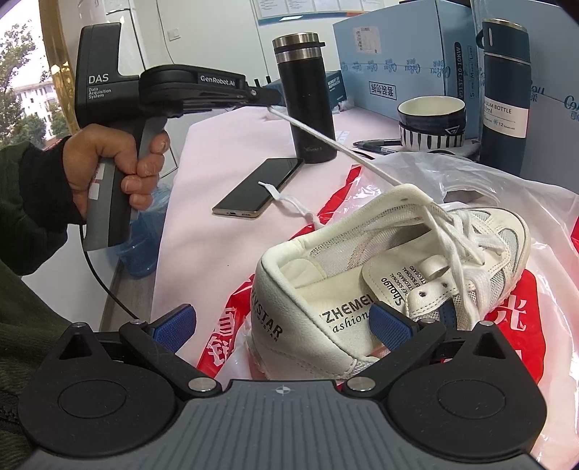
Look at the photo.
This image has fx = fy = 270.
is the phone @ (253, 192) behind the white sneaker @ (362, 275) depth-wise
yes

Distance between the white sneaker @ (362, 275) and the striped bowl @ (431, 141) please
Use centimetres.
approx. 31 centimetres

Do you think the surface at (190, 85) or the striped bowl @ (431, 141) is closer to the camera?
the surface at (190, 85)

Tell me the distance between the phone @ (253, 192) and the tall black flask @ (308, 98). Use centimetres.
approx. 16 centimetres

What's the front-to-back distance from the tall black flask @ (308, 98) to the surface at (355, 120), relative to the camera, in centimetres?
approx. 24 centimetres

